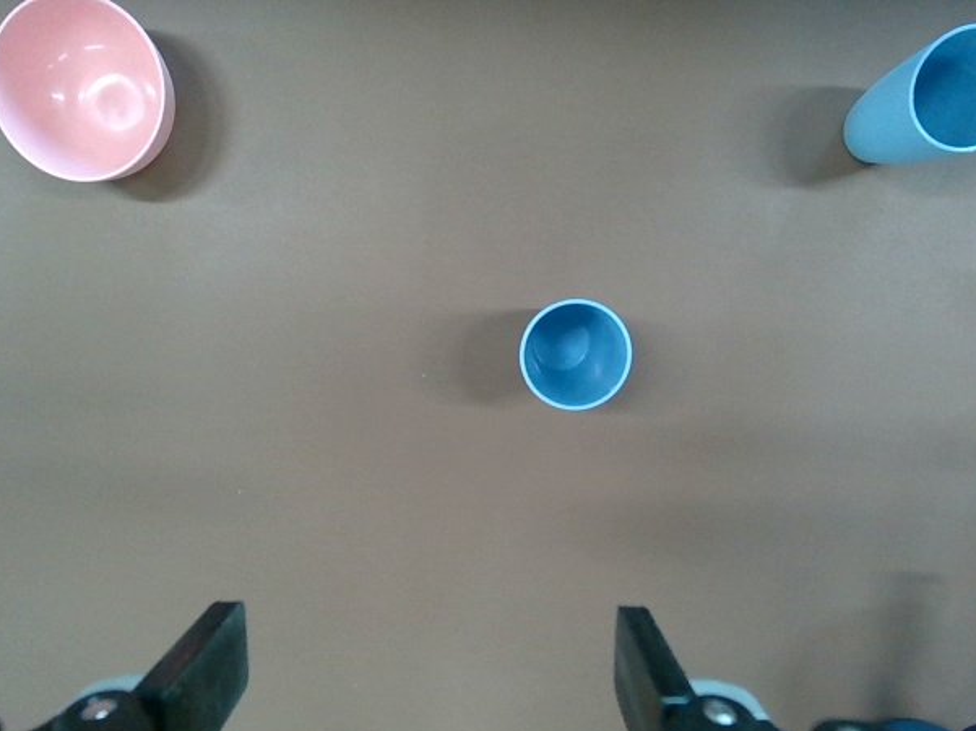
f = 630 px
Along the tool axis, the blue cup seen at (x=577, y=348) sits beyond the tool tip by 38.5 centimetres.
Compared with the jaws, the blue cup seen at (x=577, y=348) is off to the right.
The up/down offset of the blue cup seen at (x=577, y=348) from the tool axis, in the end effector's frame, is 5.3 centimetres up.
